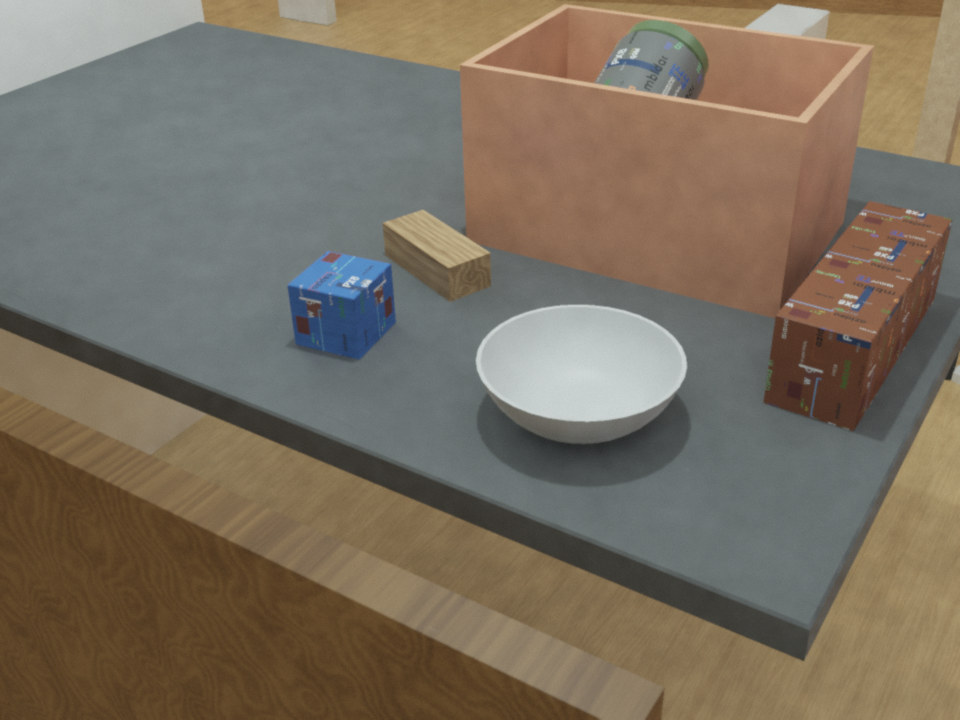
Operator: Would you say the box at (855, 314) lies more than 400 mm from where the camera is? Answer yes or no.
Robot: yes
Operator: camera to the bowl at (581, 371) distance pls
Robot: roughly 838 mm
Operator: What distance is the block at (437, 255) from the camera at?
Robot: roughly 946 mm
